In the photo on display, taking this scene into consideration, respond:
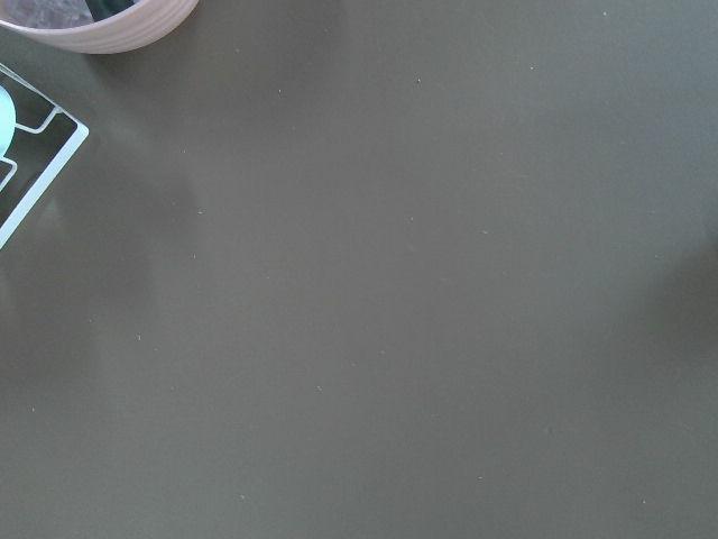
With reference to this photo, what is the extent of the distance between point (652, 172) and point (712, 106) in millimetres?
72

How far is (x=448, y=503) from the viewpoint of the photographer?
1.291 feet

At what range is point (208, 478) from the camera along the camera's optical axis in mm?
402

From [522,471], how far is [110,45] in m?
0.44

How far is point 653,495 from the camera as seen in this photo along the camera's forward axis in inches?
15.28

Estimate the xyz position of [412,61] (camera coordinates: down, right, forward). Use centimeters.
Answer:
(-16.9, 4.2, 41.7)

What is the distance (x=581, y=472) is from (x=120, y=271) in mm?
388

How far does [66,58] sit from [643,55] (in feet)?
1.53

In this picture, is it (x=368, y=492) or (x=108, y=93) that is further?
(x=108, y=93)

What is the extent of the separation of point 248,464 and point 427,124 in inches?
11.79

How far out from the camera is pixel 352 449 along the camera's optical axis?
0.40 meters

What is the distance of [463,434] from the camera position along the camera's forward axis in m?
0.40

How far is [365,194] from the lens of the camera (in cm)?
41.1

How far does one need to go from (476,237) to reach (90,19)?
0.35 meters

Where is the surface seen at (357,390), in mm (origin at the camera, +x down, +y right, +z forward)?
(90, -2, 402)

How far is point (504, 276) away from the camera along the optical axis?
40.3cm

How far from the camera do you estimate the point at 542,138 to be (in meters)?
0.41

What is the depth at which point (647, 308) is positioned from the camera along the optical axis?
39.7cm

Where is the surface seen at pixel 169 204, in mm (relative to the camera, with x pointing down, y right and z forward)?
(-54, -151, 417)
